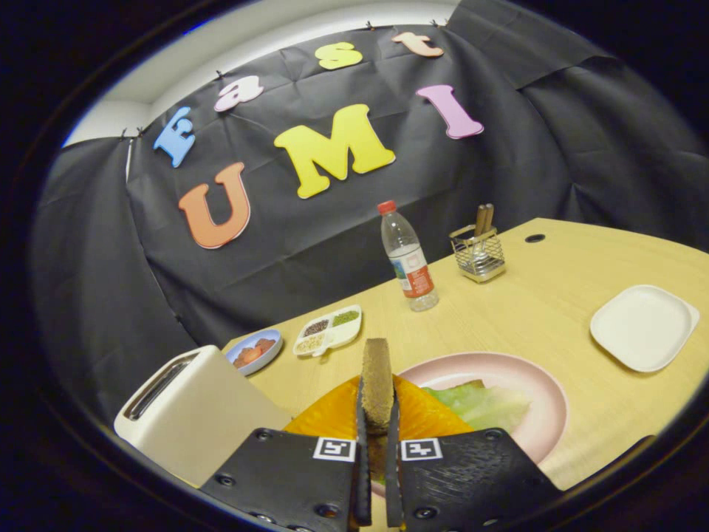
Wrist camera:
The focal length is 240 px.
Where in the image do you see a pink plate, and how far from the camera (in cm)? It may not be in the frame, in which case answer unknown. <542, 399>, 12 centimeters
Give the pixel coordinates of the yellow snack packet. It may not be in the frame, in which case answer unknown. unknown
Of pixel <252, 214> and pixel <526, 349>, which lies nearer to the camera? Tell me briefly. Closer: pixel <526, 349>
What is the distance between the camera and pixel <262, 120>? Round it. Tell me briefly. Looks like 70 centimeters.
